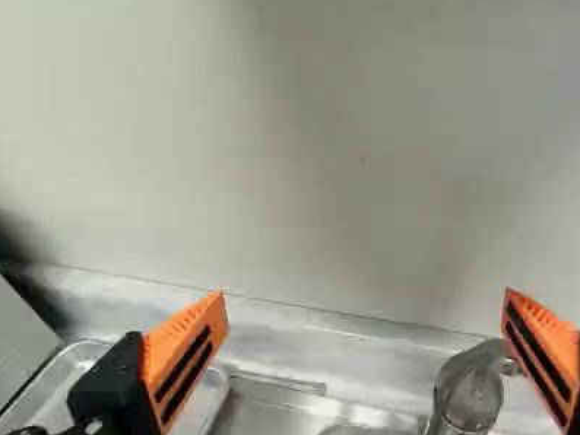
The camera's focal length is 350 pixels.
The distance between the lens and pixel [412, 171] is 0.259m.
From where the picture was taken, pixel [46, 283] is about 0.519m away.
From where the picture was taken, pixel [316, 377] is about 0.439m away.
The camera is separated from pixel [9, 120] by 0.381m.
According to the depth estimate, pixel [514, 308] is 0.146m from the camera.
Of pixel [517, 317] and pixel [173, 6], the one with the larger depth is pixel [173, 6].
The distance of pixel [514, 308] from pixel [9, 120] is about 0.451m.
